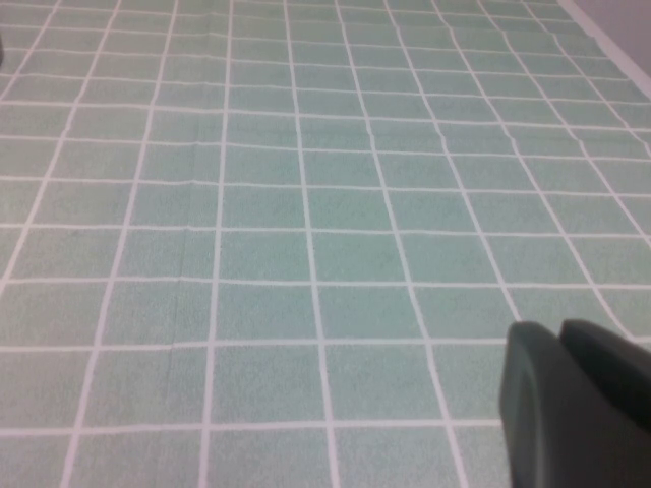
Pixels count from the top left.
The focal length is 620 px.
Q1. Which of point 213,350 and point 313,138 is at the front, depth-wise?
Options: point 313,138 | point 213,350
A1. point 213,350

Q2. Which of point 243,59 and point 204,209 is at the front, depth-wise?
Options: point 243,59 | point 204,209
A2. point 204,209

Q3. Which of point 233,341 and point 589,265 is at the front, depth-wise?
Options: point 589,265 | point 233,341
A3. point 233,341

